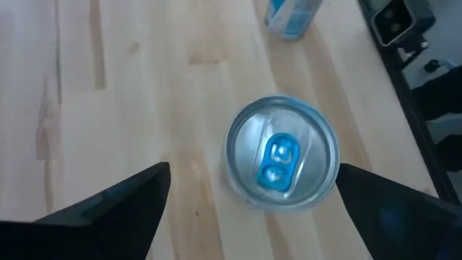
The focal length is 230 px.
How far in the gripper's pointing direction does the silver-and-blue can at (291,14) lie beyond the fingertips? Approximately 166 mm
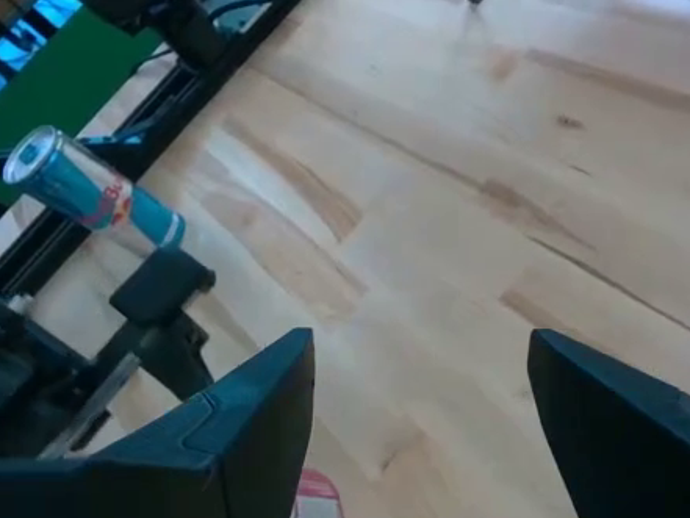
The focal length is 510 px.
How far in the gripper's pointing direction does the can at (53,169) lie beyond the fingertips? Approximately 274 mm
